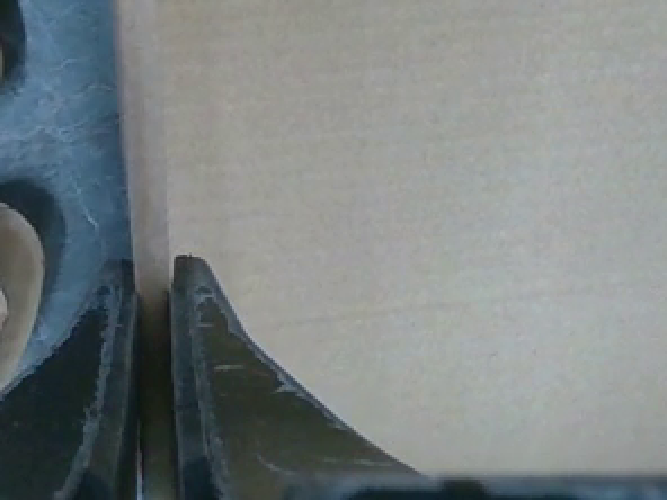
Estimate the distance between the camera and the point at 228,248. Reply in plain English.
19.3 centimeters or so.

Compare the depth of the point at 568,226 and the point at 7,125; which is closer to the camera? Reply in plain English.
The point at 7,125 is closer.

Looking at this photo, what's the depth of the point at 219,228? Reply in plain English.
19.1 centimeters.

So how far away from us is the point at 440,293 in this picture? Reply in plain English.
Estimated at 20.9 centimeters.

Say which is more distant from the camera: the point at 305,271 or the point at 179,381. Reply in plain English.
The point at 305,271 is the farther one.

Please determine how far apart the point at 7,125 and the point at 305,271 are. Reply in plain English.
~6.6 centimeters

